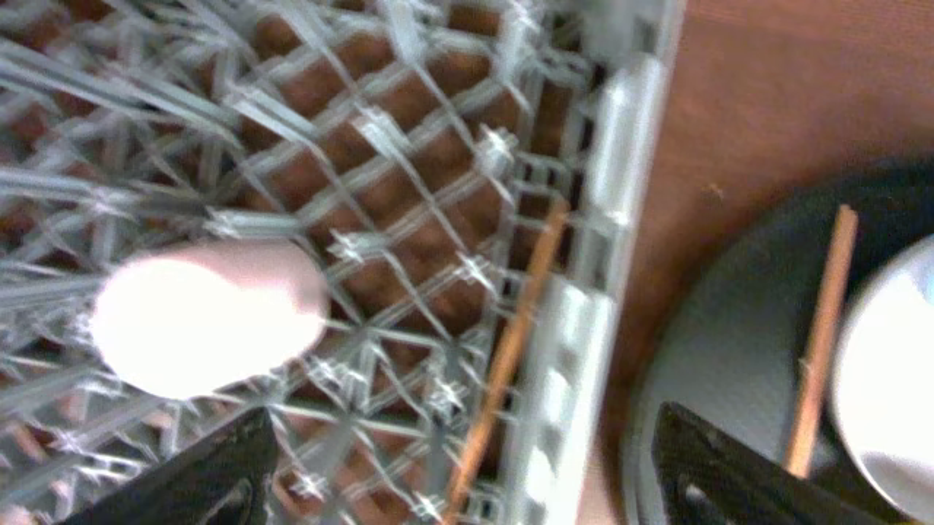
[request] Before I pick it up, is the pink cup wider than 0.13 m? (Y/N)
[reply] N
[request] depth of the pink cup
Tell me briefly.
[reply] Somewhere near 0.183 m.
